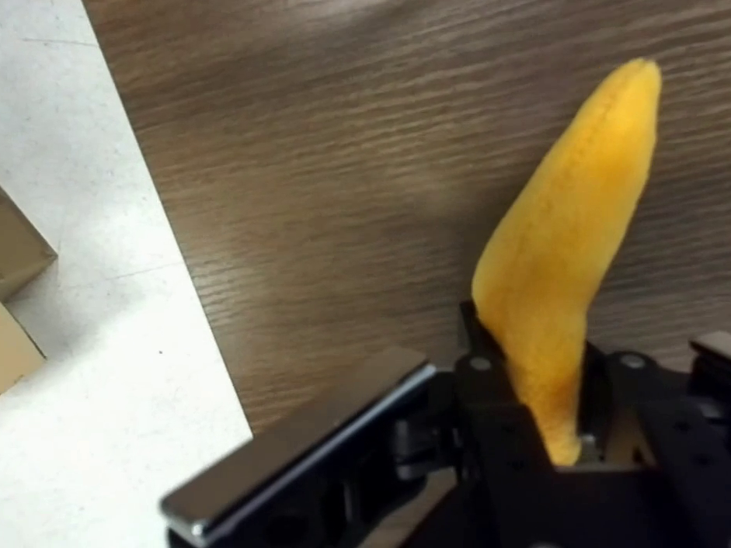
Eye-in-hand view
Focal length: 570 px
the surface at (638, 477) observed depth: 9 cm
camera distance the surface at (715, 131) minus the surface at (308, 521): 6 cm
greater camera distance (the surface at (542, 275), the surface at (711, 530)): The surface at (542, 275)
the surface at (590, 169) range from camera: 14 cm
viewer distance to the surface at (136, 530): 129 cm
est. distance the surface at (542, 275) to the surface at (638, 477): 6 cm
